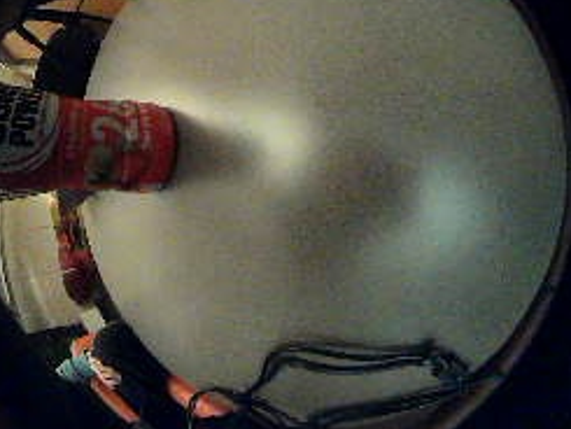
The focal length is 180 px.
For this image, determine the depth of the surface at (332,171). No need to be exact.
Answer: 7cm
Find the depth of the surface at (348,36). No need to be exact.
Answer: 5cm
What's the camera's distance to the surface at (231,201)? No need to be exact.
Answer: 8cm
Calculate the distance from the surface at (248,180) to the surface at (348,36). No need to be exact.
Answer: 8cm
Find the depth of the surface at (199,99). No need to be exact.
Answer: 7cm
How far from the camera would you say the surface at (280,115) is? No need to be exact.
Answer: 6cm
